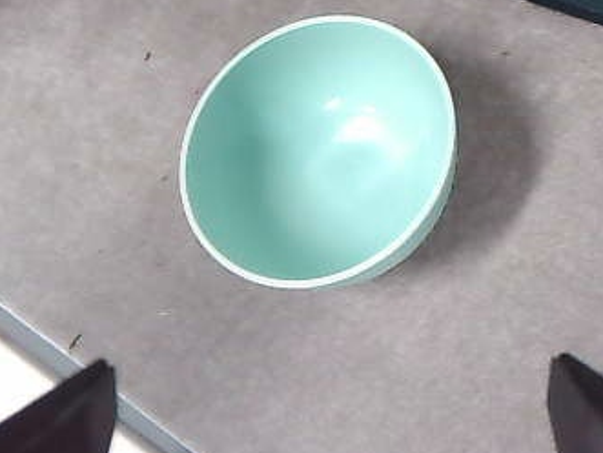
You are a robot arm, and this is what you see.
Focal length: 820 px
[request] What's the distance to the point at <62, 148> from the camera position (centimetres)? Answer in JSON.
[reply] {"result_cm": 45.8}
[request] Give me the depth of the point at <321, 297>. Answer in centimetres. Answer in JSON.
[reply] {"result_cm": 37.1}
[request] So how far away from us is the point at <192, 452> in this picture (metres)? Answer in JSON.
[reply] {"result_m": 0.371}
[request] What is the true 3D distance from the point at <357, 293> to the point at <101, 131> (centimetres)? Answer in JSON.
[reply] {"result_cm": 17.9}
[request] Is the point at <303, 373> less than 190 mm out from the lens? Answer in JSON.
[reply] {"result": false}
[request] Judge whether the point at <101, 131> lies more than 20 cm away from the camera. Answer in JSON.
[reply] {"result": true}
